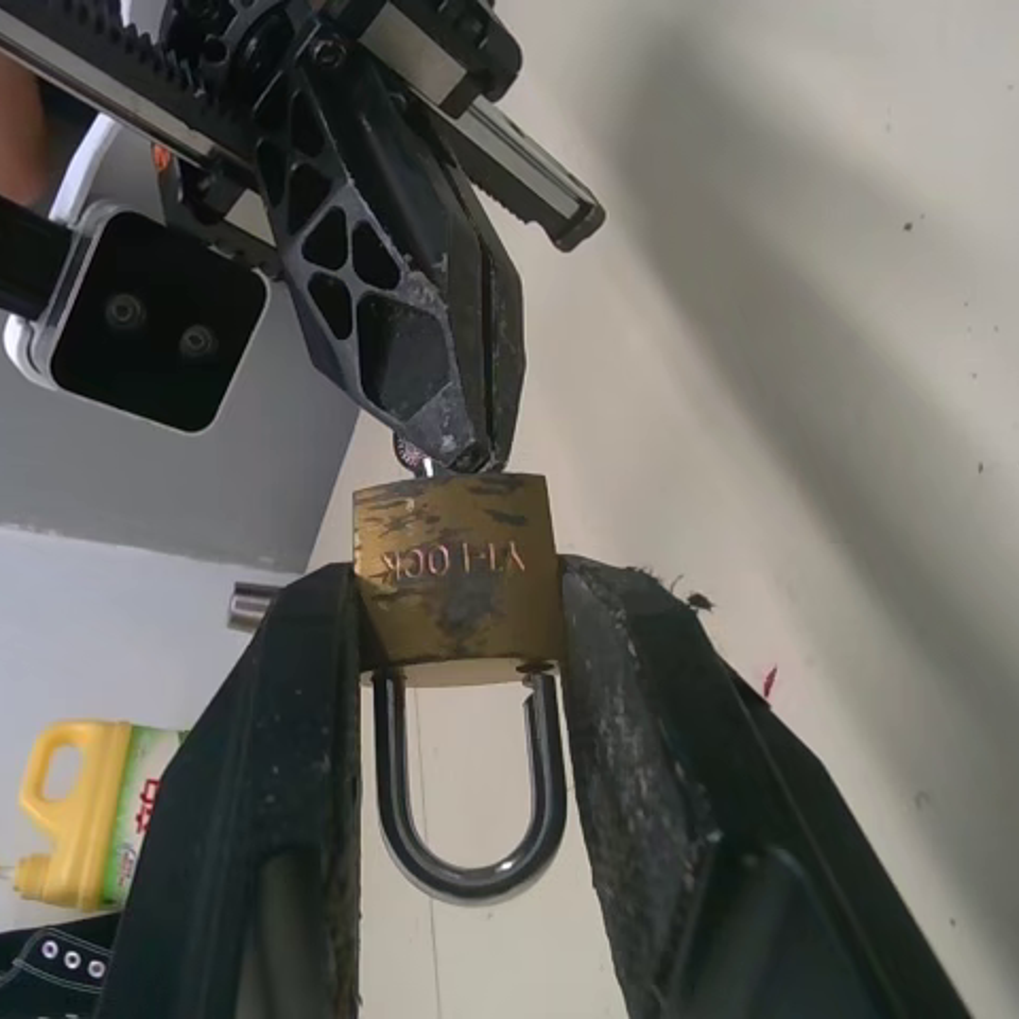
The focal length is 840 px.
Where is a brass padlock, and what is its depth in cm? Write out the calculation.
Position in the image: (457, 557)
Endpoints: (452, 476), (478, 902)
Apparent size = √((478 - 452)² + (902 - 476)²) = 427 px
Real size ≈ 4.8 cm
Depth = focal length · real size / apparent size = 840 · 4.8 / 427 = 9.4 cm
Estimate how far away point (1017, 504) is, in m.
0.129
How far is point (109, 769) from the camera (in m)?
0.538
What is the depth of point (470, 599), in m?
0.093
